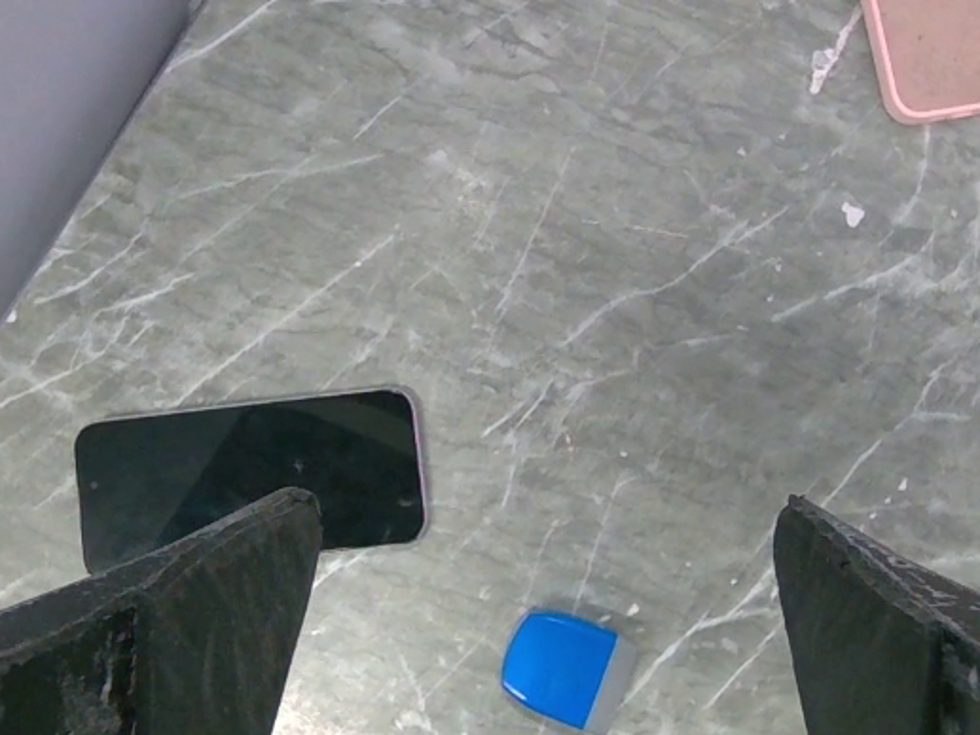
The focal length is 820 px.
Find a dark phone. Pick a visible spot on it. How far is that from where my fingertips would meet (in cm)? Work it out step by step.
Where the fingertips would meet: pixel (542, 506), depth ≈ 14.9 cm
Dark phone: pixel (173, 470), depth ≈ 36.0 cm
Ahead = object depth - fingertip depth = 36.0 - 14.9 = 21.1 cm
Right of the fingertips ≈ -17.2 cm
Down from the fingertips ≈ 0.9 cm
Distance = √(ahead² + right² + down²) = √(21.1² + (-17.2)² + 0.9²) = 27.2 cm
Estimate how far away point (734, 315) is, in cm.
39.6
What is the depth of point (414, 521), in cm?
37.0
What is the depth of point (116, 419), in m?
0.361
